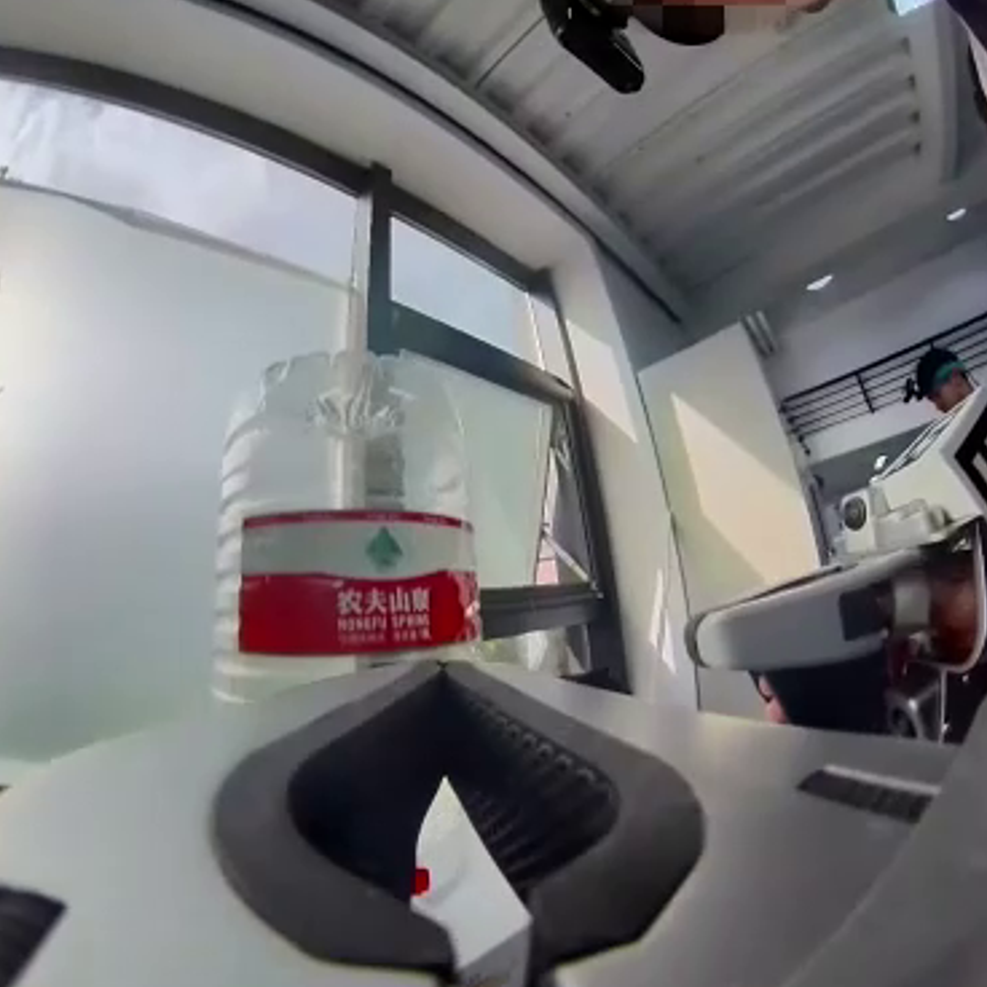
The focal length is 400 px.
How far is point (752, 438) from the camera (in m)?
1.039
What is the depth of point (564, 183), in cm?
145.6
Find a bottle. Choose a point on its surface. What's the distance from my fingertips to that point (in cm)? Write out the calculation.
Where the fingertips would meet: pixel (464, 651), depth ≈ 11.0 cm
Bottle: pixel (344, 543), depth ≈ 27.3 cm
Ahead = object depth - fingertip depth = 27.3 - 11.0 = 16.3 cm
Right of the fingertips ≈ -7.2 cm
Down from the fingertips ≈ 0.1 cm
Total distance = sqrt(ahead^2 + right^2 + down^2) = sqrt(16.3^2 + (-7.2)^2 + 0.1^2) = 17.8 cm
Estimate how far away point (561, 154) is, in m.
1.528
